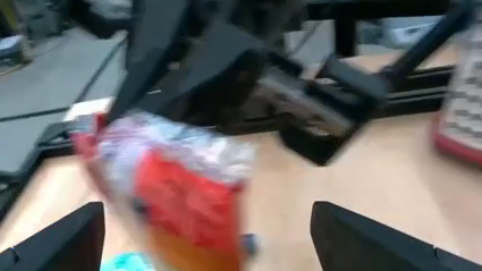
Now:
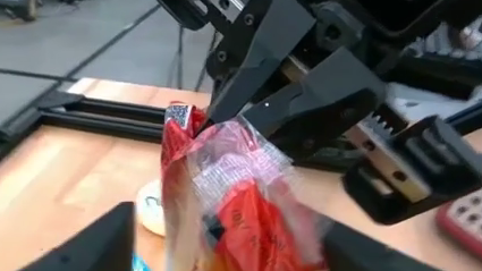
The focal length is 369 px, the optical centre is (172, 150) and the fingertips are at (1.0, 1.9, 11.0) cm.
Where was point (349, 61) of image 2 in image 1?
[227, 29]
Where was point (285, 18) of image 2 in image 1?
[160, 9]
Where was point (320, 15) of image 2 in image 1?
out of view
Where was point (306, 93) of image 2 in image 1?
[193, 70]
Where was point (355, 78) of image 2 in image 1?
[235, 43]
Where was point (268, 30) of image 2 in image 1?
[147, 23]
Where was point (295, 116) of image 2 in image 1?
[189, 93]
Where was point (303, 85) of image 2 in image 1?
[188, 64]
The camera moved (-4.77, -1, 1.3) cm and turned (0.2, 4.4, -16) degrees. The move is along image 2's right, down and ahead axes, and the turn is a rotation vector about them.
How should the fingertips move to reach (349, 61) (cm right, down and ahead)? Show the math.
In image 1: (227, 29)
Lens distortion: small
With the camera's turn undone = (227, 29) rotated by (-0.2, -4.4, 16) degrees = (229, 48)
Shift in x = 229 - 349 = -120 px
Pixels from centre = 229 - 172 = 57 px
Depth = (focal length * move right - pixels from centre * move ahead) / shift = (369 * (-4.77) - 57 * 1.3) / (-120) = (-1760.13 - 74.1) / (-120) = -1834.23 / (-120) = 15.3 cm
Right of the camera = (x - centre x) * depth / focal length = (349 - 172) * 15.3 / 369 = 7.3 cm
Down from the camera = (y - centre y) * depth / focal length = (61 - 150) * 15.3 / 369 = -3.7 cm
From the fingertips = (right, down, depth) - fingertips = (7.3, -3.7, 15.3) - (1.0, 1.9, 11.0) = (6.3, -5.6, 4.3) cm
If I closed now, would that point be between the fingertips? no
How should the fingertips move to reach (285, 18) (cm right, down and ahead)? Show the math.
In image 1: (160, 9)
Lens distortion: small
With the camera's turn undone = (160, 9) rotated by (-0.2, -4.4, 16) degrees = (171, 8)
Shift in x = 171 - 285 = -114 px
Pixels from centre = 171 - 172 = -1 px
Depth = (focal length * move right - pixels from centre * move ahead) / shift = (369 * (-4.77) - (-1) * 1.3) / (-114) = (-1760.13 - (-1.3)) / (-114) = -1758.83 / (-114) = 15.4 cm
Right of the camera = (x - centre x) * depth / focal length = (285 - 172) * 15.4 / 369 = 4.7 cm
Down from the camera = (y - centre y) * depth / focal length = (18 - 150) * 15.4 / 369 = -5.5 cm
From the fingertips = (right, down, depth) - fingertips = (4.7, -5.5, 15.4) - (1.0, 1.9, 11.0) = (3.7, -7.4, 4.4) cm
If I closed now, would that point be between the fingertips? no
